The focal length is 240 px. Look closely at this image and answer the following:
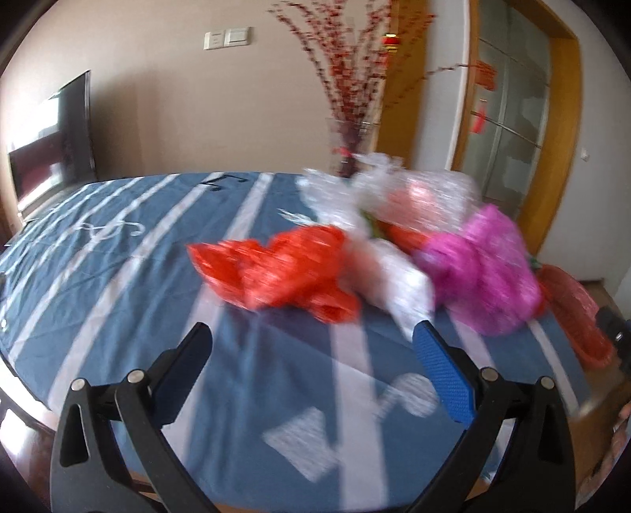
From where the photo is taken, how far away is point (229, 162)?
2.955 feet

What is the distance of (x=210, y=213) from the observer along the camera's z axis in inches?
14.56

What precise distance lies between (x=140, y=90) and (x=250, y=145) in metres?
0.607

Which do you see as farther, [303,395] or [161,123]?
[161,123]

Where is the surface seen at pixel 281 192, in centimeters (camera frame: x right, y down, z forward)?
(-6.3, -12.7, 45.8)

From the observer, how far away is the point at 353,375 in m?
0.173

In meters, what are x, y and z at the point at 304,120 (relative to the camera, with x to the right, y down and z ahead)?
(-0.036, -0.518, 0.811)

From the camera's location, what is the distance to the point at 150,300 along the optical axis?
0.689ft

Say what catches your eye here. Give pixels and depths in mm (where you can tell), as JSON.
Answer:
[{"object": "dark screen", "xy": [51, 138]}, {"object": "magenta bag", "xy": [485, 272], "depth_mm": 191}, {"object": "red bag", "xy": [275, 272], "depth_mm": 185}, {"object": "blue striped tablecloth", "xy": [118, 284], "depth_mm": 218}, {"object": "white bag", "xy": [394, 280], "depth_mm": 187}]

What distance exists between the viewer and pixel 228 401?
146 mm

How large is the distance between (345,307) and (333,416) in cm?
8.9

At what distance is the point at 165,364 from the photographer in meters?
0.070

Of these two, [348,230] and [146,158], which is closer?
[348,230]

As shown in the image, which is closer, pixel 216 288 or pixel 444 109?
pixel 216 288

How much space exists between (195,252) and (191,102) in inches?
34.50

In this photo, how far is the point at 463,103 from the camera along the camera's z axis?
712 mm

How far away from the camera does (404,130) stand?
805 mm

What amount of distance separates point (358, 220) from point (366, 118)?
42.7 cm
